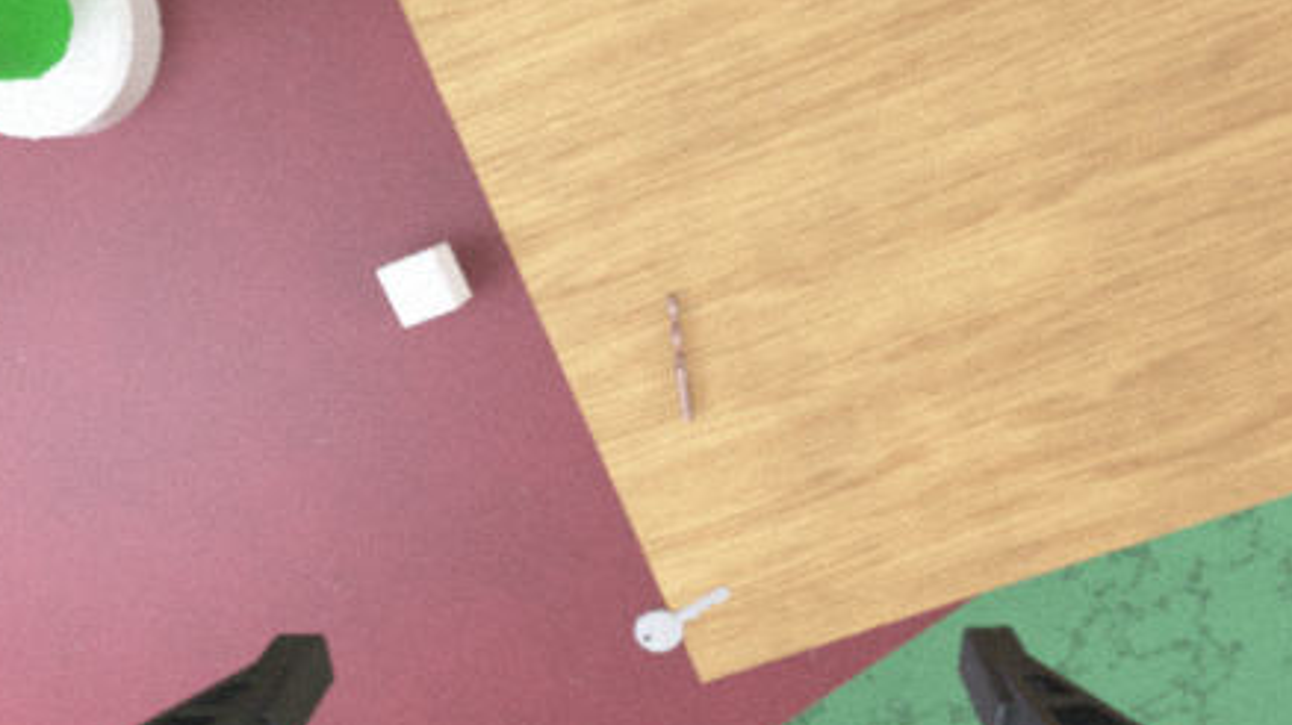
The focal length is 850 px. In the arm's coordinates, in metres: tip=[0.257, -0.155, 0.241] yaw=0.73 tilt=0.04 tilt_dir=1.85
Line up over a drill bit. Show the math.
Drill bit: pixel (679, 361)
Spot straight below the gripper: (670, 316)
Gap right in the image ~ 0.003 m
Gap up in the image ~ -0.019 m
Image right, in the arm's axes = (cos(yaw), sin(yaw)) = (cos(0.73), sin(0.73)) = (0.745, 0.667)
Image up, in the arm's axes = (-sin(yaw), cos(yaw)) = (-0.667, 0.745)
Move = gap right * image right + gap up * image up = 0.003 * (0.745, 0.667) + (-0.019) * (-0.667, 0.745) = (0.015, -0.012) m
New position = tip + move = (0.257, -0.155) + (0.015, -0.012) = (0.272, -0.167) m
Distance to move = sqrt(0.015**2 + (-0.012)**2) = 0.019 m
Already lined up (within 0.02 m)? 0.019 < 0.02, so yes
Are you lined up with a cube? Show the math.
Cube: pixel (426, 284)
Spot straight below the gripper: (670, 316)
Gap right in the image ~ -0.096 m
Gap up in the image ~ 0.019 m
Image right, in the arm's axes = (cos(yaw), sin(yaw)) = (cos(0.73), sin(0.73)) = (0.745, 0.667)
Image up, in the arm's axes = (-sin(yaw), cos(yaw)) = (-0.667, 0.745)
Move = gap right * image right + gap up * image up = -0.096 * (0.745, 0.667) + 0.019 * (-0.667, 0.745) = (-0.084, -0.050) m
New position = tip + move = (0.257, -0.155) + (-0.084, -0.050) = (0.173, -0.205) m
Distance to move = sqrt((-0.084)**2 + (-0.050)**2) = 0.098 m
Lined up (within 0.02 m)? 0.098 >= 0.02, so no
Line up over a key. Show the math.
Key: pixel (671, 623)
Spot straight below the gripper: (670, 316)
Gap right in the image ~ -0.004 m
Gap up in the image ~ -0.152 m
Image right, in the arm's axes = (cos(yaw), sin(yaw)) = (cos(0.73), sin(0.73)) = (0.745, 0.667)
Image up, in the arm's axes = (-sin(yaw), cos(yaw)) = (-0.667, 0.745)
Move = gap right * image right + gap up * image up = -0.004 * (0.745, 0.667) + (-0.152) * (-0.667, 0.745) = (0.098, -0.116) m
New position = tip + move = (0.257, -0.155) + (0.098, -0.116) = (0.355, -0.271) m
Distance to move = sqrt(0.098**2 + (-0.116)**2) = 0.152 m
Already lined up (within 0.02 m)? 0.152 >= 0.02, so no
